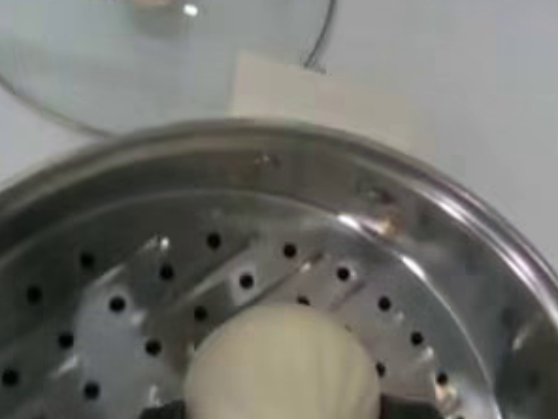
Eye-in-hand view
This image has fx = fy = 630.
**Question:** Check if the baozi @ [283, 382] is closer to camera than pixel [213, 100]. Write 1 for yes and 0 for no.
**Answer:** 1

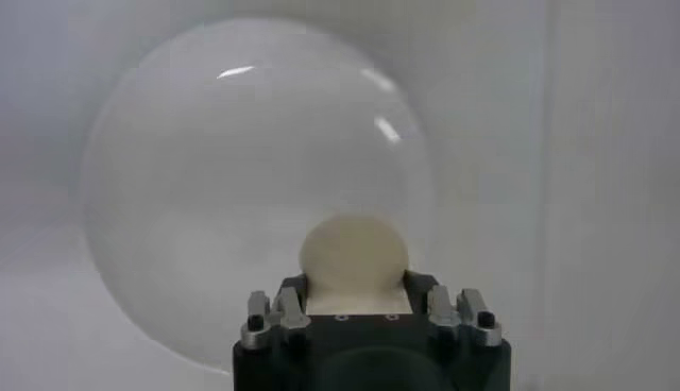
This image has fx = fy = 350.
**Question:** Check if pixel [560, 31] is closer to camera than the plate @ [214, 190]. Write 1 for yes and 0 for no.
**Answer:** 0

